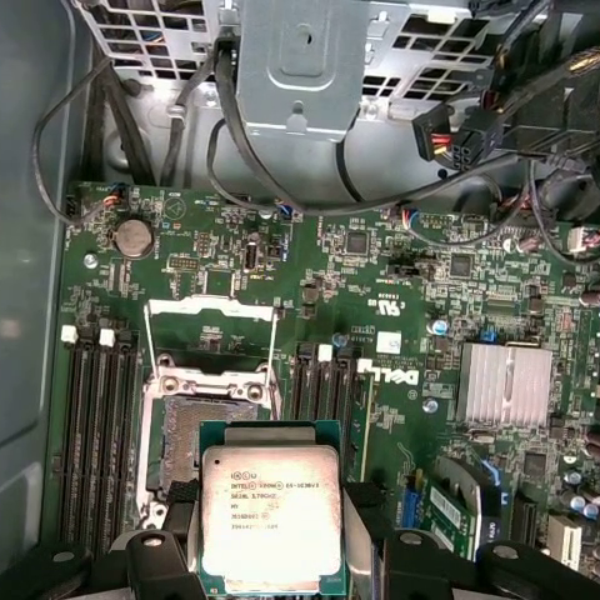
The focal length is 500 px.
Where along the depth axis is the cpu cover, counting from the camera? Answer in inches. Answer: 10.8 inches.
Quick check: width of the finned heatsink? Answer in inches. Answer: 1.9 inches.
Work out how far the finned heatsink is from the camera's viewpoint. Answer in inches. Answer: 10.3 inches.
